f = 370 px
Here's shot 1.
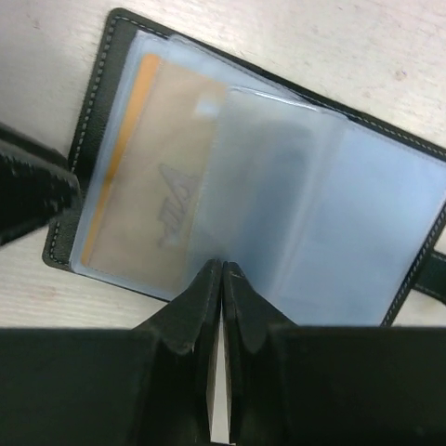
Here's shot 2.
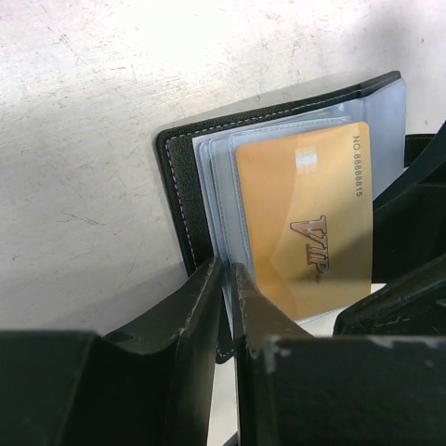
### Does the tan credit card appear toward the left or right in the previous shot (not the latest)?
Left.

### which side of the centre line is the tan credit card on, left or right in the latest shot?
Right.

